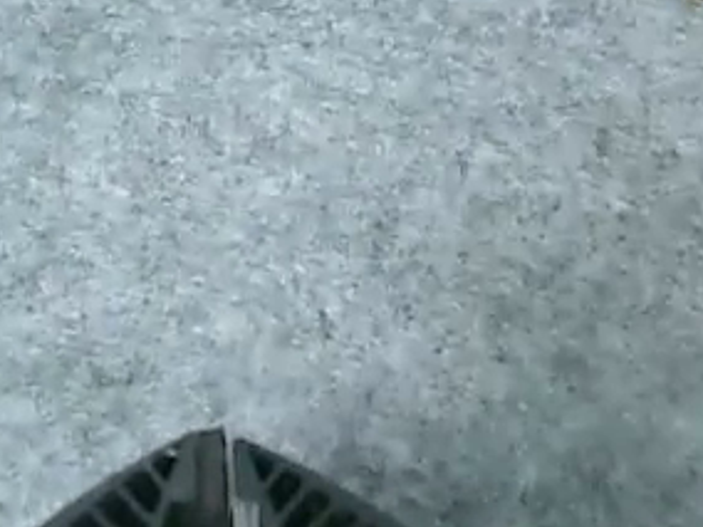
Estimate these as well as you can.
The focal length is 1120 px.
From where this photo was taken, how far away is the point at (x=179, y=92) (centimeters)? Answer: 20.0 centimeters.
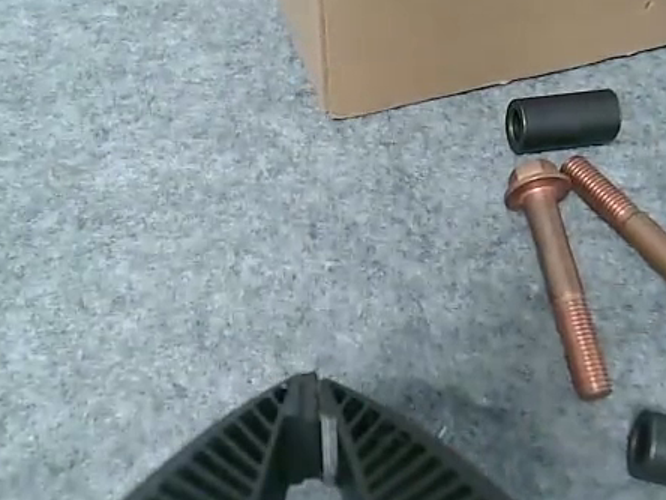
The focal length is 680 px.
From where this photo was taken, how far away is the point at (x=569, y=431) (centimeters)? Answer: 18.2 centimeters.
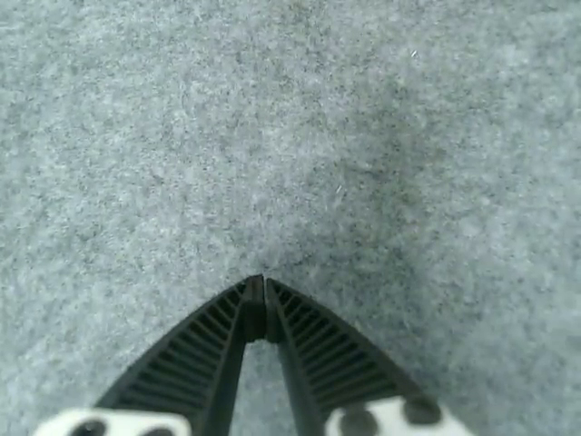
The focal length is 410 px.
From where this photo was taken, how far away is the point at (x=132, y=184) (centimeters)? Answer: 16.8 centimeters.
